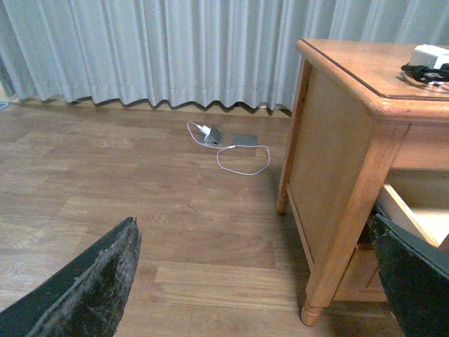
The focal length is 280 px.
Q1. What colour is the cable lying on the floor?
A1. The cable on the floor is white.

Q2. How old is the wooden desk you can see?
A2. Can't tell from the photo.

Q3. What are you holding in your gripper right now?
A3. Nothing, the gripper is empty.

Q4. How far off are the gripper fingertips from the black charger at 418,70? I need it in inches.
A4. 13.5 in

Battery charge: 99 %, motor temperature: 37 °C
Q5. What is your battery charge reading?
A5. My battery charge reads 99 %.

